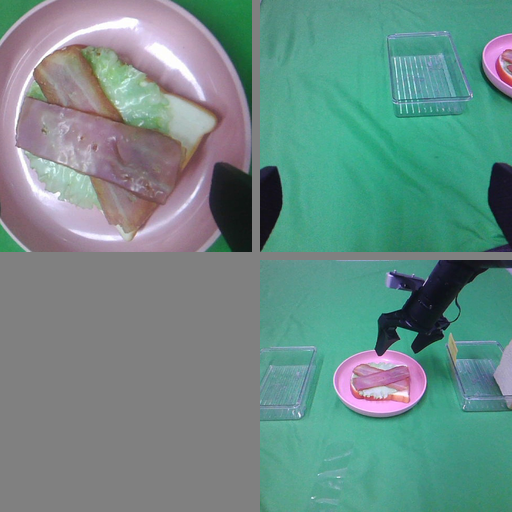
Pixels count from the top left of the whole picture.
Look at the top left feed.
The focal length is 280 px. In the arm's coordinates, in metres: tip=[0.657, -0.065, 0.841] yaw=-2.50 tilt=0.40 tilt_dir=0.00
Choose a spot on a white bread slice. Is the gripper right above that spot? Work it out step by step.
White bread slice: pixel (192, 120)
Going straight down, the gripper lands at: (130, 150)
Gap right in the picture ≈ 0.037 m
Gap up in the picture ≈ 0.020 m
Picture right, in the arm's axes = (cos(yaw), sin(yaw)) = (cos(-2.50), sin(-2.50)) = (-0.801, -0.598)
Picture up, in the arm's axes = (-sin(yaw), cos(yaw)) = (0.598, -0.801)
Move = gap right * picture right + gap up * picture up = 0.037 * (-0.801, -0.598) + 0.020 * (0.598, -0.801) = (-0.018, -0.038) m
Target = tip + move = (0.657, -0.065) + (-0.018, -0.038) = (0.639, -0.103) m
Distance to move = sqrt((-0.018)^2 + (-0.038)^2) = 0.042 m
Lined up (within 0.02 m)? 0.042 >= 0.02, so no
